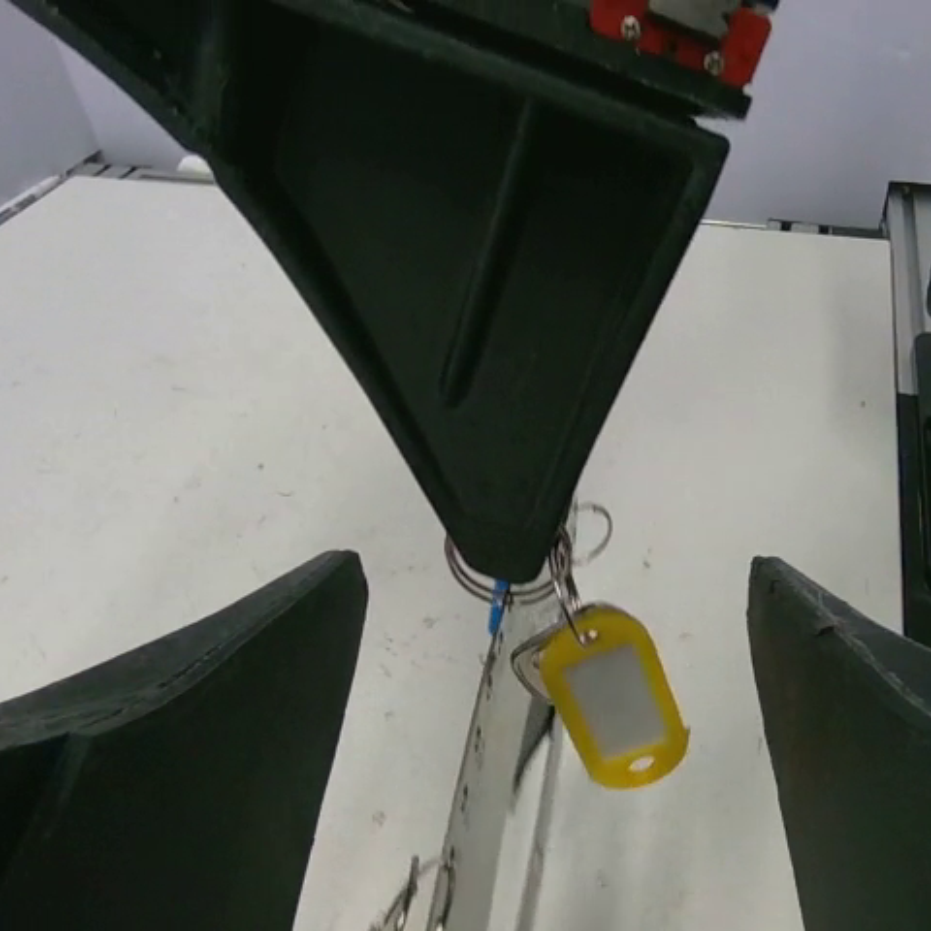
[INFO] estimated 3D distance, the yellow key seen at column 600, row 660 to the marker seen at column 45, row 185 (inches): 32.7
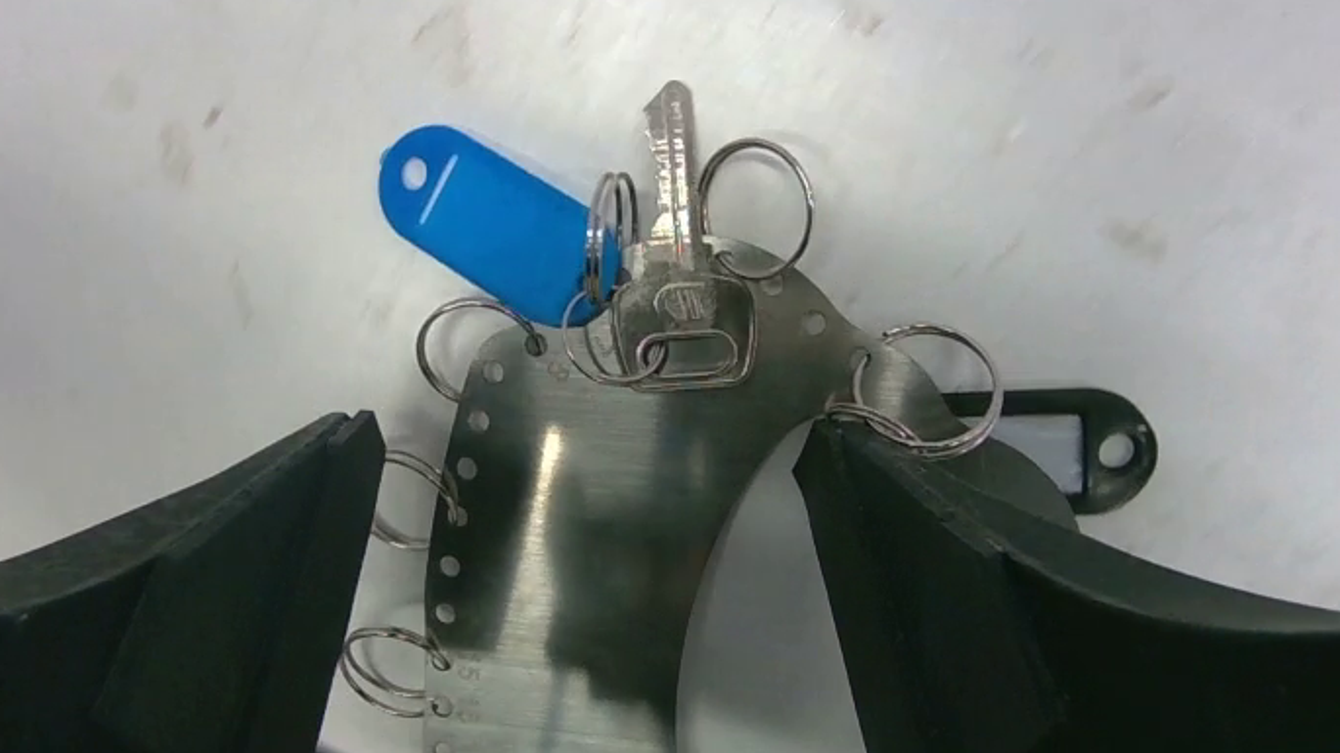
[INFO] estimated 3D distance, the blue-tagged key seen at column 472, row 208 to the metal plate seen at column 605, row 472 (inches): 2.1
